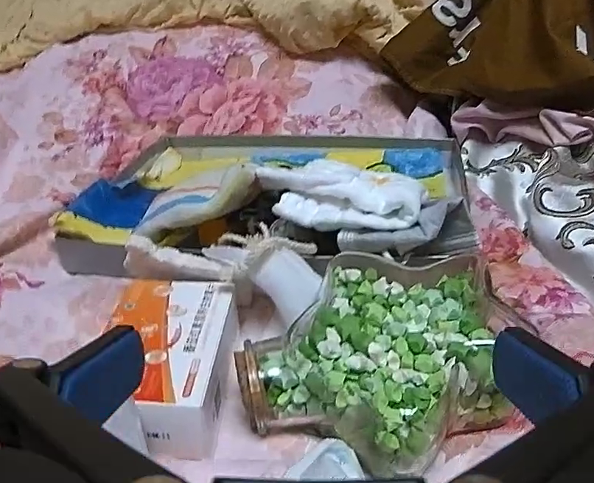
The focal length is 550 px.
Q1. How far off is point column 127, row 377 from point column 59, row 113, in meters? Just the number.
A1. 0.651

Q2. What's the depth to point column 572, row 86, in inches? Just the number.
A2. 19.1

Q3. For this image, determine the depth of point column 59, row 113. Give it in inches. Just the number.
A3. 26.4

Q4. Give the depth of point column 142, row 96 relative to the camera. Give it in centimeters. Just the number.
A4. 70.5

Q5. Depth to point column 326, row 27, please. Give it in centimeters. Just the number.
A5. 70.6

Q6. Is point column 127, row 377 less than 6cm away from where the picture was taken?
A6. no

